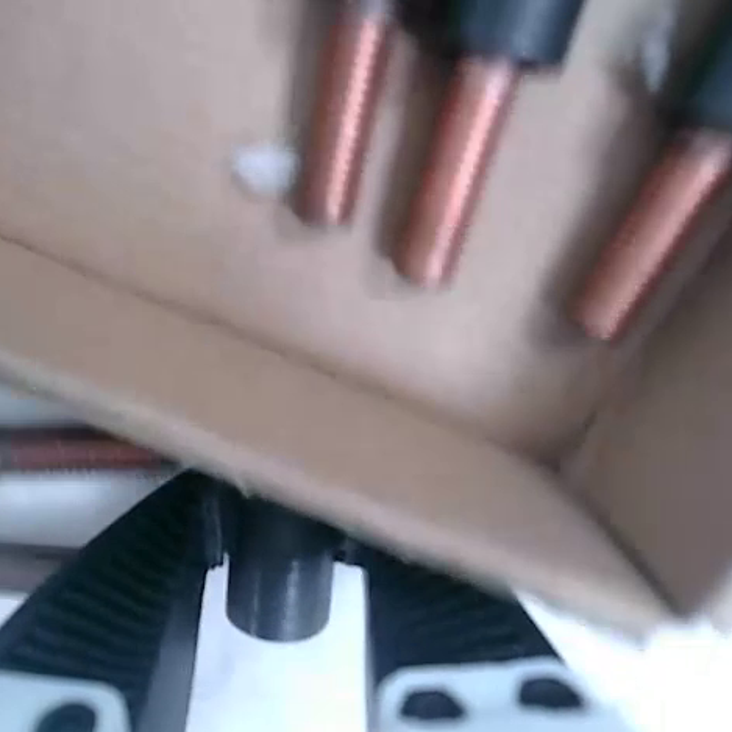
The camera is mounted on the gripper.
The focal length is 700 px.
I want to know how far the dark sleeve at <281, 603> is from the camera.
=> 119 millimetres.
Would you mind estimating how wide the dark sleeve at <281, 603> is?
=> 18 millimetres.
